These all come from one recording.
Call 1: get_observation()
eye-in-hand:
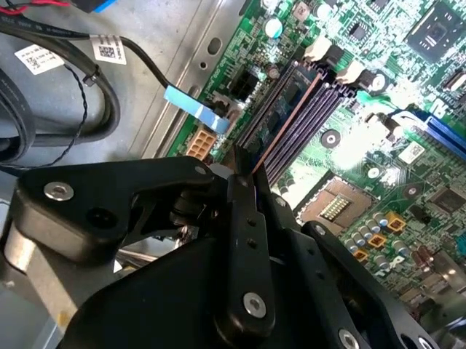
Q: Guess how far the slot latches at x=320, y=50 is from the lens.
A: 13.0 cm
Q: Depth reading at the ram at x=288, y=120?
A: 15.6 cm
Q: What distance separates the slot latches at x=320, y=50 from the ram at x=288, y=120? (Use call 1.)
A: 3.9 cm
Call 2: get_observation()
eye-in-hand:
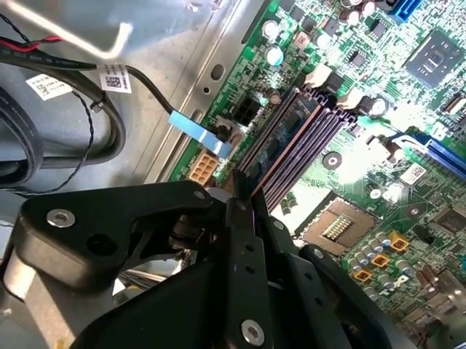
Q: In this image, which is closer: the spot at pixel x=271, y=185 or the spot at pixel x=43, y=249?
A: the spot at pixel x=43, y=249
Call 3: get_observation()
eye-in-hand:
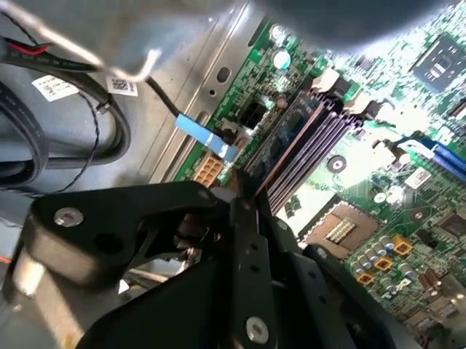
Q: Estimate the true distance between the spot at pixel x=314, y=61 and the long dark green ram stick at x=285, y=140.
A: 4.2 cm
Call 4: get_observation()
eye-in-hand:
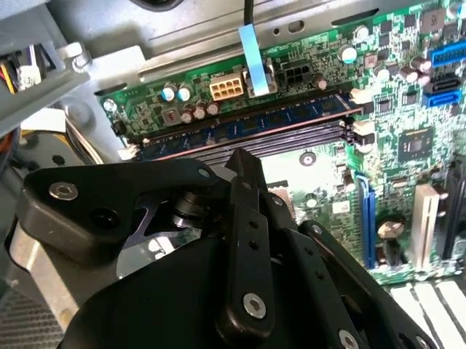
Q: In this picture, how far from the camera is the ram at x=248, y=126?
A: 16.8 cm
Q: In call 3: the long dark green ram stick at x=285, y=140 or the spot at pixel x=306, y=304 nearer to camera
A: the spot at pixel x=306, y=304
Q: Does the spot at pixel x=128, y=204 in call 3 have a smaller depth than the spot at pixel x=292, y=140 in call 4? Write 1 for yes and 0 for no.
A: 1
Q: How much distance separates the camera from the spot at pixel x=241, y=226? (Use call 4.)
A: 8.6 cm
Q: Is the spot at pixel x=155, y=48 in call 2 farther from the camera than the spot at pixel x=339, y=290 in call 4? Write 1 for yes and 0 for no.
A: 1
